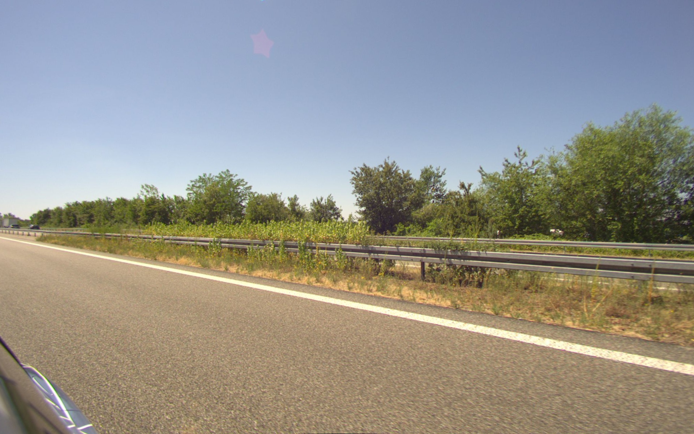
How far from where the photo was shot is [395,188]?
34.5 m

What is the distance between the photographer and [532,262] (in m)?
6.72

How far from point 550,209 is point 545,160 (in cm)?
366

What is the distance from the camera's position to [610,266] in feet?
19.5

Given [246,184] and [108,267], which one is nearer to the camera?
[108,267]

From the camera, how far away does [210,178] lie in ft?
200

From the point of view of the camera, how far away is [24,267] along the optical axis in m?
12.3

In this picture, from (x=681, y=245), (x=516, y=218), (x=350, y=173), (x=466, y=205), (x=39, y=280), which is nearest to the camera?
(x=39, y=280)

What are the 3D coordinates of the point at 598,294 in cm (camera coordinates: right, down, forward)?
(431, 129, 606)

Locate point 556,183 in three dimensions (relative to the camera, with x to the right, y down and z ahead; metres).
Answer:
(15.34, -2.21, 25.73)

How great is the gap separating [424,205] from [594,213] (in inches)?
553

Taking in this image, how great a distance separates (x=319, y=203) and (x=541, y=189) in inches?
1003

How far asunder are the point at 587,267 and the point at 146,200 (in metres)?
79.8

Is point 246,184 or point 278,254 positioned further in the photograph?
point 246,184

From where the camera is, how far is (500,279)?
6.93 meters

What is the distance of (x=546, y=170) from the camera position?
88.3 ft

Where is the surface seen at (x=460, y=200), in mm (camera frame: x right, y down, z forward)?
(10243, -1239, 31034)

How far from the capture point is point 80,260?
14192mm

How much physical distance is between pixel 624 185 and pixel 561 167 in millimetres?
5363

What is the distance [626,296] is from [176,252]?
1382cm

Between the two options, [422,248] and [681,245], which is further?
[681,245]

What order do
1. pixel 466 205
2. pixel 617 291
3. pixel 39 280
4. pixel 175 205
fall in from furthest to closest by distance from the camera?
1. pixel 175 205
2. pixel 466 205
3. pixel 39 280
4. pixel 617 291

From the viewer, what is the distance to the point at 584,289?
20.8 ft
